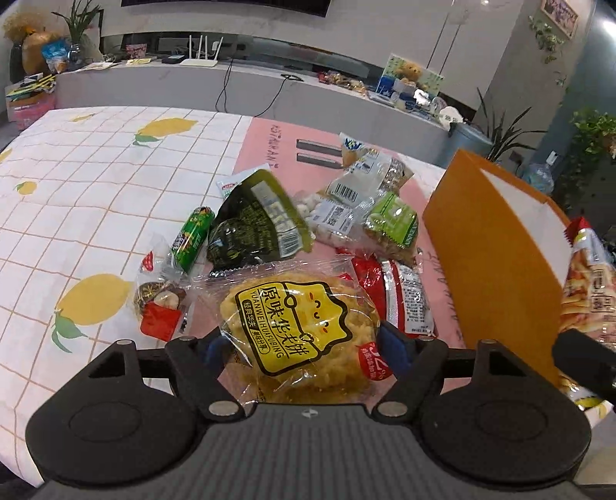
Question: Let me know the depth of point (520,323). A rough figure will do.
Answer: 18 cm

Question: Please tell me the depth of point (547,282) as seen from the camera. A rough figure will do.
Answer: 16 cm

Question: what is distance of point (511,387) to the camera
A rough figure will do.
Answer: 6 cm

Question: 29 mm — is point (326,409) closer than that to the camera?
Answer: no

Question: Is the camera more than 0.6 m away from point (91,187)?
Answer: no

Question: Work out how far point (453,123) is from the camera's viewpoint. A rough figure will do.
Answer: 131 cm

